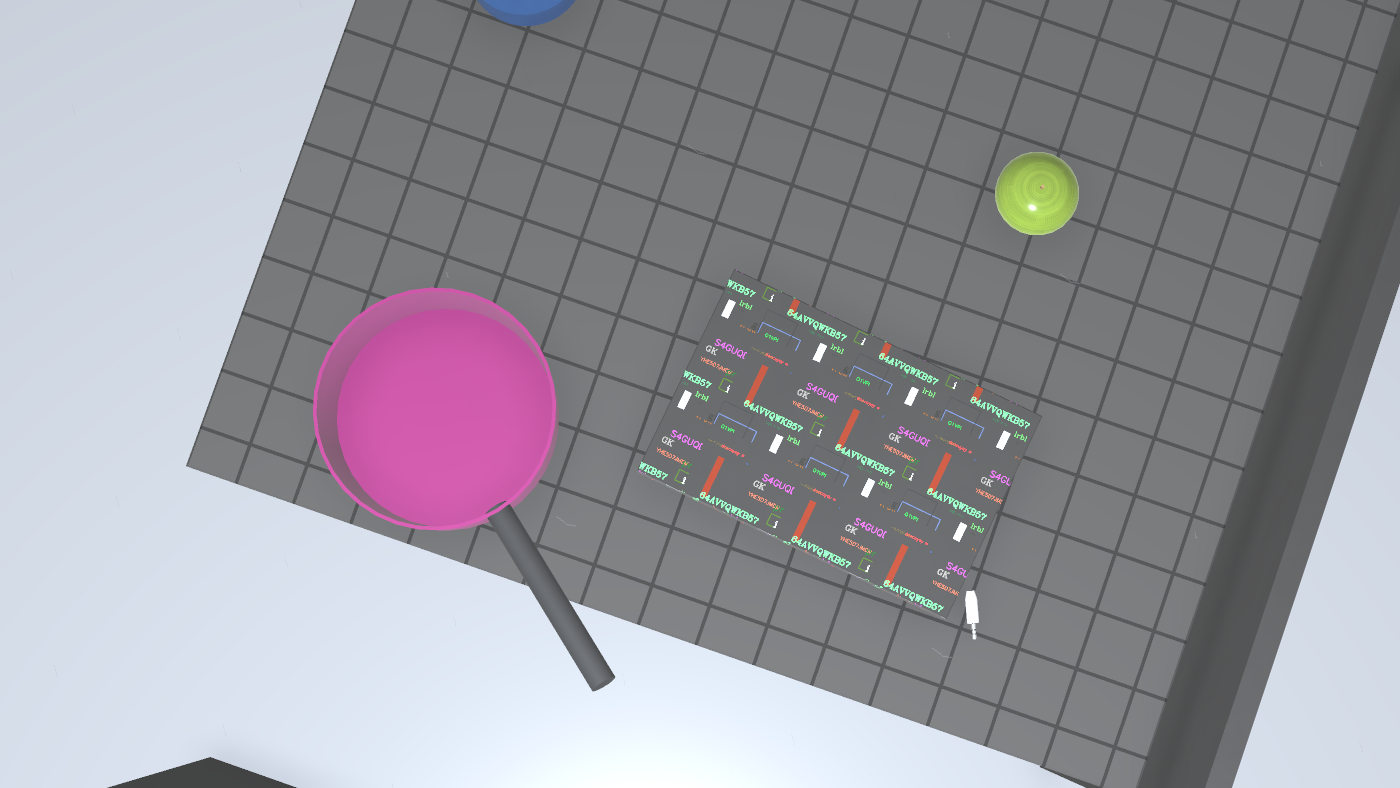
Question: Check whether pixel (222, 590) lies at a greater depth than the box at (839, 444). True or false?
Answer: true

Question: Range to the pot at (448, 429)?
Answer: 8.2 ft

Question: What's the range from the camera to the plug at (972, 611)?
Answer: 8.1 ft

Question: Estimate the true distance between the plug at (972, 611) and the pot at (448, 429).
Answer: 1.6 ft

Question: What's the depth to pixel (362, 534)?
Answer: 10.9 ft

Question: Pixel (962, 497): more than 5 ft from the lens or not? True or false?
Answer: true

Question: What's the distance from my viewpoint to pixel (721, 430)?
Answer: 8.0 ft

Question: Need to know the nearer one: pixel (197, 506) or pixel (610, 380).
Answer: pixel (610, 380)

